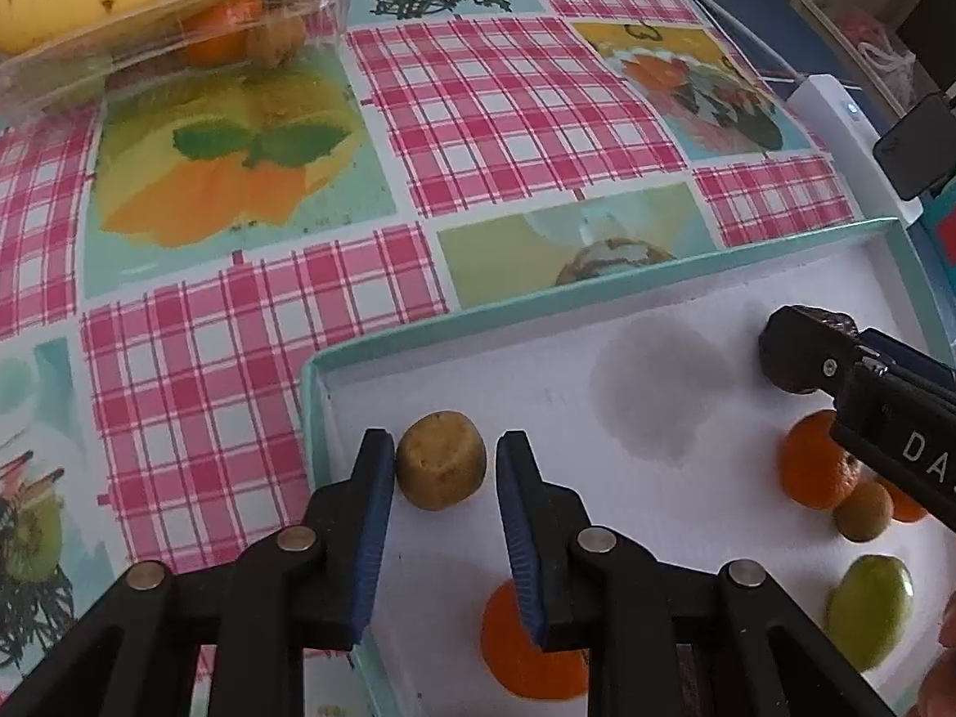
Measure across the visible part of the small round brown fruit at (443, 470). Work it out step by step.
Real span ≈ 2.5 cm
Edge pixels: (422, 417), (456, 502)
Span in the image = √((456 − 422)² + (502 − 417)²) = 92 px
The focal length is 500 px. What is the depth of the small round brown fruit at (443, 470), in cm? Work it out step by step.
Distance = focal length × real span / span in the image = 500 × 2.5 / 92 = 13.6 cm
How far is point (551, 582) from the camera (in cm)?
7.0
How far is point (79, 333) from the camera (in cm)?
14.0
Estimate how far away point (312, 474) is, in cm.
11.1
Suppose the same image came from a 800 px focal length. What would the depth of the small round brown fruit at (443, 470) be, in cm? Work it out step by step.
Distance = focal length × real span / span in the image = 800 × 2.5 / 92 = 21.7 cm
